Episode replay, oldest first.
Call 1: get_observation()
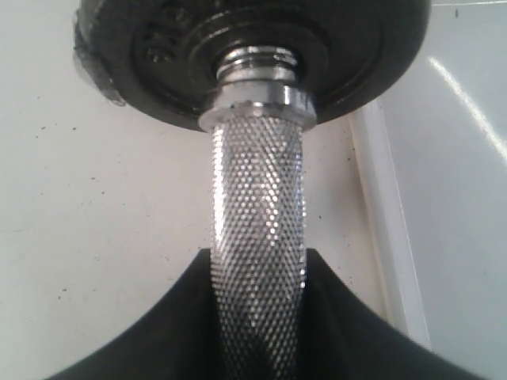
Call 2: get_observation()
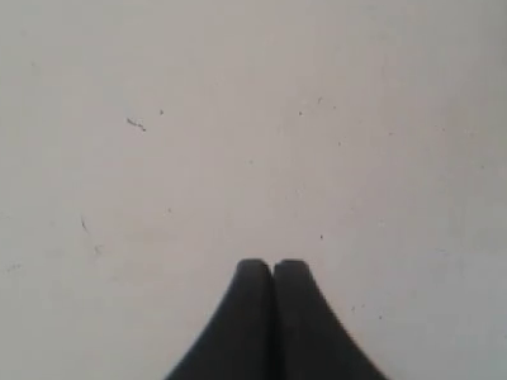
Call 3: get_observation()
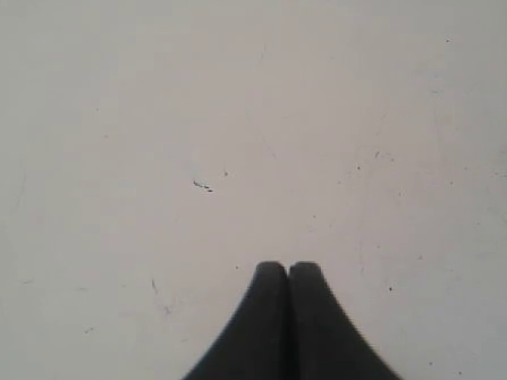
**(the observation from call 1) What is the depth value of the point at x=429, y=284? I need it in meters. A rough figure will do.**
0.18 m

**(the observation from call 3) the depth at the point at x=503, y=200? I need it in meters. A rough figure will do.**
0.30 m

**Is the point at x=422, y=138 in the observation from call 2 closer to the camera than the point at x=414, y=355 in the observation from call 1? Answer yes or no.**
no

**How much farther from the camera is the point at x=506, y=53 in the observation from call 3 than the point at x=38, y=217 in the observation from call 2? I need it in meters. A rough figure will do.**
0.10 m

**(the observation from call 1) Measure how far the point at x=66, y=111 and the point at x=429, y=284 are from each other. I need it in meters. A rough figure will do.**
0.17 m

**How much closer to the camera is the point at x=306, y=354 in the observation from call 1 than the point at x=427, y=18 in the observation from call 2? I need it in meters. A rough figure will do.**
0.33 m

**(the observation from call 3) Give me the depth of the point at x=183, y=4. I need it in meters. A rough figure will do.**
0.47 m

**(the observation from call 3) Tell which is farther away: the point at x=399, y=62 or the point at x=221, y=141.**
the point at x=399, y=62

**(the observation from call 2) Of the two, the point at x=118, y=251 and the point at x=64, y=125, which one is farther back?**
the point at x=64, y=125

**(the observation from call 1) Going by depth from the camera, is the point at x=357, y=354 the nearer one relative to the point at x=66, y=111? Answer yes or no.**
yes

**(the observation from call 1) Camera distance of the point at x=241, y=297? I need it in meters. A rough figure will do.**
0.09 m

